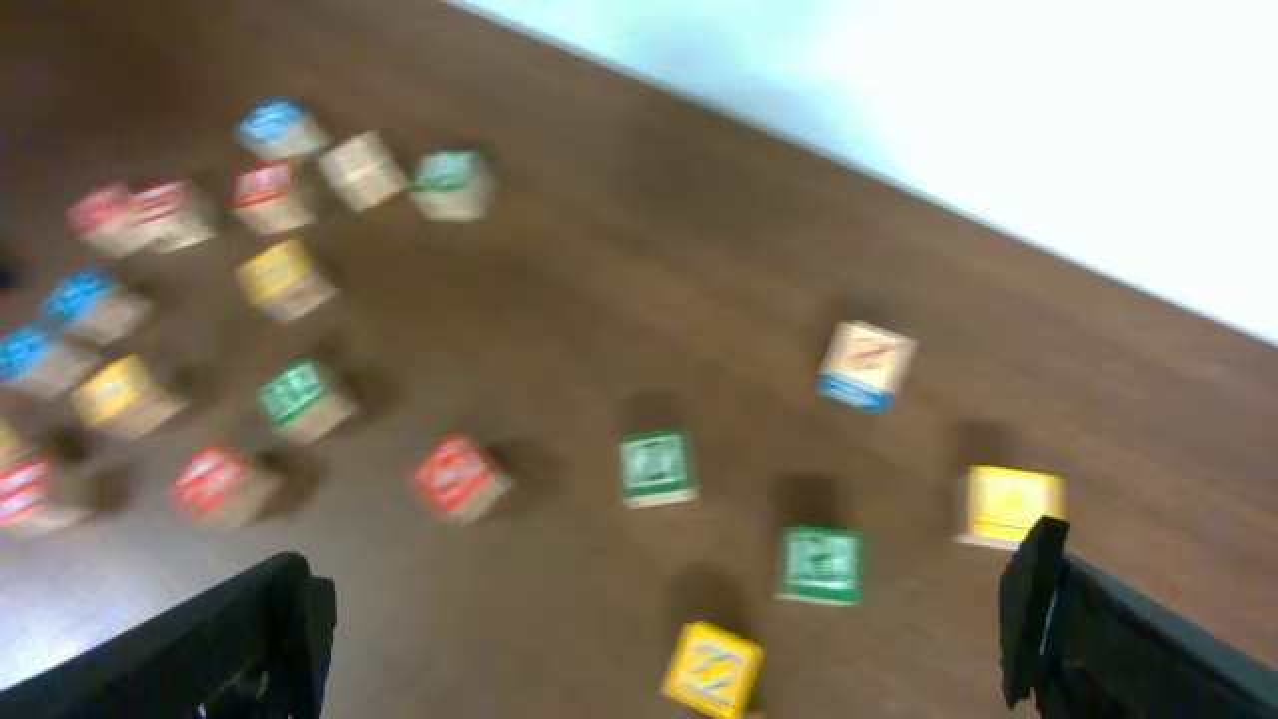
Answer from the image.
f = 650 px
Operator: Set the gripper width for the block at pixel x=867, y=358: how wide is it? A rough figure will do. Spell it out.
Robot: four centimetres
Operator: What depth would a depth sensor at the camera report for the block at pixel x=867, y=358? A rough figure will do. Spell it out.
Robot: thirty-one centimetres
